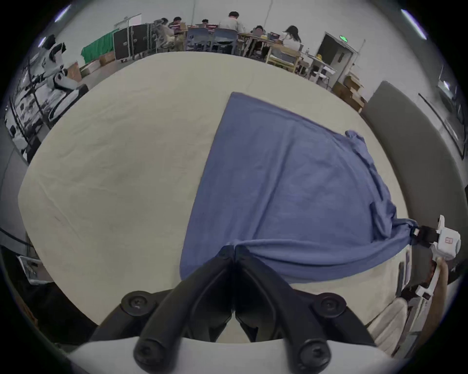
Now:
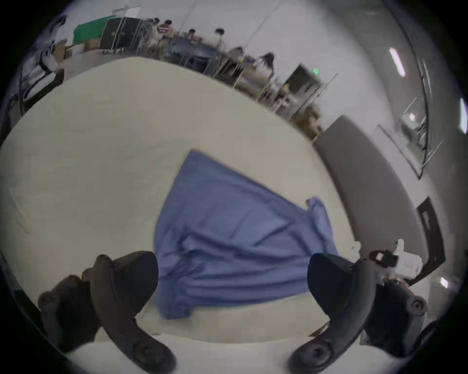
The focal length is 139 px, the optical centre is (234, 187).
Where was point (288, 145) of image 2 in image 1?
[337, 114]
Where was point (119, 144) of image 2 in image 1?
[160, 120]
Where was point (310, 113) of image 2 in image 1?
[349, 84]
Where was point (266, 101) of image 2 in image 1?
[302, 74]
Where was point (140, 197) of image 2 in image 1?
[188, 167]
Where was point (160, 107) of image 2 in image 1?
[197, 84]
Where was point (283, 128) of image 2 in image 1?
[328, 97]
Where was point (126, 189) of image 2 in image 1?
[171, 161]
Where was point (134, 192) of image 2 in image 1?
[180, 163]
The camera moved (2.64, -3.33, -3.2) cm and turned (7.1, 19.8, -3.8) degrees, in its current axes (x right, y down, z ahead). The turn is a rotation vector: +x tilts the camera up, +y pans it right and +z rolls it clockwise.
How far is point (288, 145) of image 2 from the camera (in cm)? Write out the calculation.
Match in image 1: (337, 114)
Lens distortion: too large to triangulate
Depth by eye ≈ 78.4 cm
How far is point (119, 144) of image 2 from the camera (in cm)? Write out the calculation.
Match in image 1: (160, 120)
Lens distortion: too large to triangulate
Depth by eye ≈ 23.7 cm
